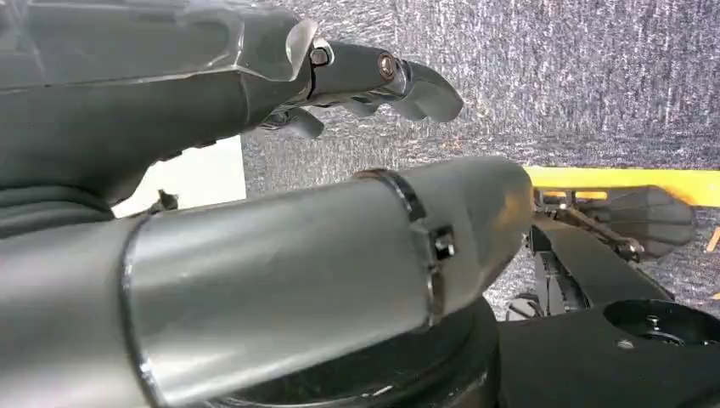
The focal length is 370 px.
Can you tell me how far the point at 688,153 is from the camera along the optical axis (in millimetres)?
422

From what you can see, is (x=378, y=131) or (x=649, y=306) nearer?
(x=649, y=306)

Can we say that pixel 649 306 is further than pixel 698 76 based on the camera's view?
No

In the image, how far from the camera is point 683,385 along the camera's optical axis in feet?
0.442

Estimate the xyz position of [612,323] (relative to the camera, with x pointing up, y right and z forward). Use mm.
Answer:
(-62, 130, 190)

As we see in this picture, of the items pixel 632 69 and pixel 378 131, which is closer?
pixel 632 69

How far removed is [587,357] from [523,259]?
440mm

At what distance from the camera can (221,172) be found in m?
0.962

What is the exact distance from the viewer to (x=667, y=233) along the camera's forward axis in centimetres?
43.6

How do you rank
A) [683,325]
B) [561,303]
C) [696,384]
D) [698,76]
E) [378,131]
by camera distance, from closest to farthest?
[696,384]
[683,325]
[561,303]
[698,76]
[378,131]

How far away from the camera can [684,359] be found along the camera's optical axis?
5.91 inches

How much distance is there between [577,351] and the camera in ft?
0.516

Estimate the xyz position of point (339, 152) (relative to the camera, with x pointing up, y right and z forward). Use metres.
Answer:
(0.112, -0.057, 0.765)

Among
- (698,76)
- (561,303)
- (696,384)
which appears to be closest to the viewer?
(696,384)

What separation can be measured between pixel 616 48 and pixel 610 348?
43.8cm

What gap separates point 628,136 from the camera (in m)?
0.454

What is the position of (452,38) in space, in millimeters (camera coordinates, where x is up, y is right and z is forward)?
(267, 137, 577)

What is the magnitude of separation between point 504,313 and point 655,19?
446 millimetres

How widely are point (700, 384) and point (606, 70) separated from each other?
17.33 inches

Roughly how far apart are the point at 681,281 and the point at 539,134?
0.827 feet

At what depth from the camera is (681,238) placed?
1.407 feet

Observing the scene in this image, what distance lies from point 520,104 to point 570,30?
11.0 cm

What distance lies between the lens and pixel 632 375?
0.464ft
